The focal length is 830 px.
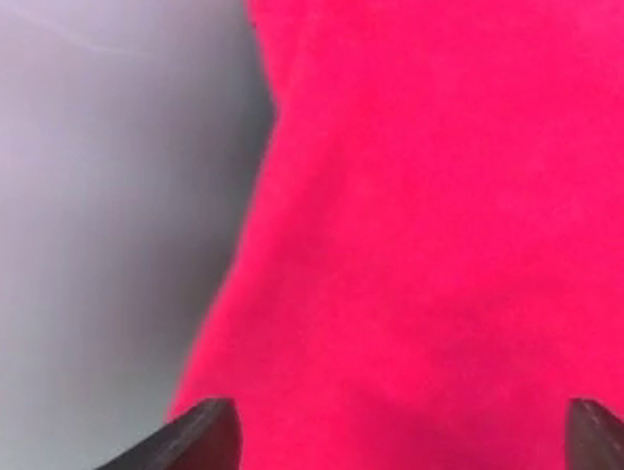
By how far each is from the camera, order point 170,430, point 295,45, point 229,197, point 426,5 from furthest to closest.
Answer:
point 229,197, point 295,45, point 426,5, point 170,430

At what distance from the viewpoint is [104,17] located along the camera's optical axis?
199 millimetres

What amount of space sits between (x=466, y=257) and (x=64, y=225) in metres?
0.099

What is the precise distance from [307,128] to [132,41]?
45mm

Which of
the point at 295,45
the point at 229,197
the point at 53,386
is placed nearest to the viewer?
the point at 295,45

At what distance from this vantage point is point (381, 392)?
0.677 feet

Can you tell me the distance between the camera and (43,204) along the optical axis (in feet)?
0.683

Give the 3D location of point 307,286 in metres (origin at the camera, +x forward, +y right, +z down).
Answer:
(0.213, -0.001, 0.013)

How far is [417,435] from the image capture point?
0.664ft

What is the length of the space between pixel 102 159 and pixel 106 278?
0.036 m

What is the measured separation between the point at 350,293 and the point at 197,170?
0.214 feet

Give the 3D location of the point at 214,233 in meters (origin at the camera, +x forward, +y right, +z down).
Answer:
(0.265, -0.029, 0.000)

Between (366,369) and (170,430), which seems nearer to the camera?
(170,430)

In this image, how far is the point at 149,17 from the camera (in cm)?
20.9

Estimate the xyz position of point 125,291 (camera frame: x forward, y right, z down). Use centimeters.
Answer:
(24.5, -5.2, 1.6)

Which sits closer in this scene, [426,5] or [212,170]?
[426,5]

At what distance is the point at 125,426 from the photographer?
0.891ft

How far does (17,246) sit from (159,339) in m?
0.070

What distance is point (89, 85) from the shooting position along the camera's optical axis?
204 millimetres

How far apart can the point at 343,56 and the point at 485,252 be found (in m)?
0.057

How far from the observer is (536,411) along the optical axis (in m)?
0.190

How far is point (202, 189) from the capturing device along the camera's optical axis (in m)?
0.251

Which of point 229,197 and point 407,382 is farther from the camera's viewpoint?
point 229,197
